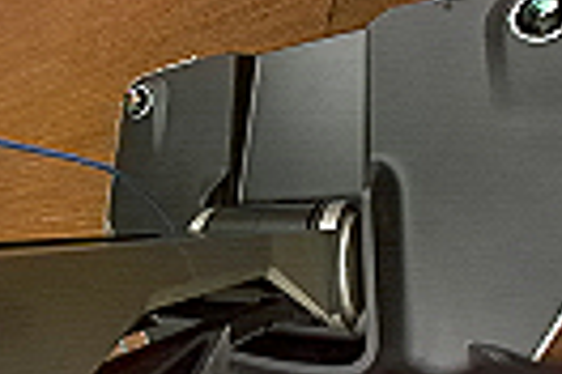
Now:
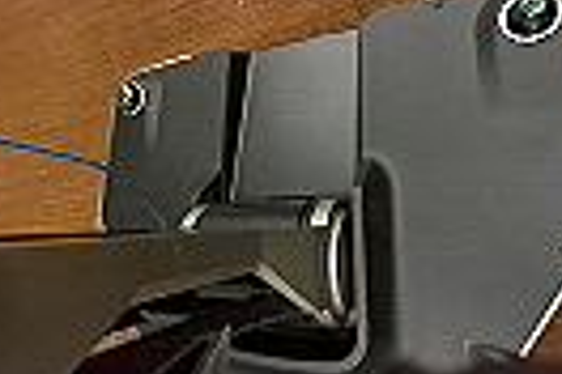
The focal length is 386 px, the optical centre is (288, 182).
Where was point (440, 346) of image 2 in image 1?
[451, 350]
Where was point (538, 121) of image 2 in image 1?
[550, 122]
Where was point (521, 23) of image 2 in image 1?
[532, 23]
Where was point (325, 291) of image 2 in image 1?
[334, 295]
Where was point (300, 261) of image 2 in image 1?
[309, 266]
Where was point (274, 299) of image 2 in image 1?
[285, 303]
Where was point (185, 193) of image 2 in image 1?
[193, 196]
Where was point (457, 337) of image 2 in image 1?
[468, 341]
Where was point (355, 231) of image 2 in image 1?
[364, 235]
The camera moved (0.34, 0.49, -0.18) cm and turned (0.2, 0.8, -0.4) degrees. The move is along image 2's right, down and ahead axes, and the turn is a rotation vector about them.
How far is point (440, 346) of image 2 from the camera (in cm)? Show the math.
Match in image 1: (451, 350)
Lens distortion: small
Without the rotation = (451, 350) rotated by (-0.2, -0.8, 0.4) degrees = (444, 352)
Parallax in y = 352 - 346 = 6 px, too small to triangulate
Estimated depth ≈ 38.0 cm
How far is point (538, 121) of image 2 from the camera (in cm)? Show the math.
Match in image 1: (550, 122)
Lens distortion: small
Without the rotation = (550, 122) rotated by (-0.2, -0.8, 0.4) degrees = (542, 126)
Parallax in y = 126 - 121 = 5 px, too small to triangulate
Estimated depth ≈ 38.1 cm
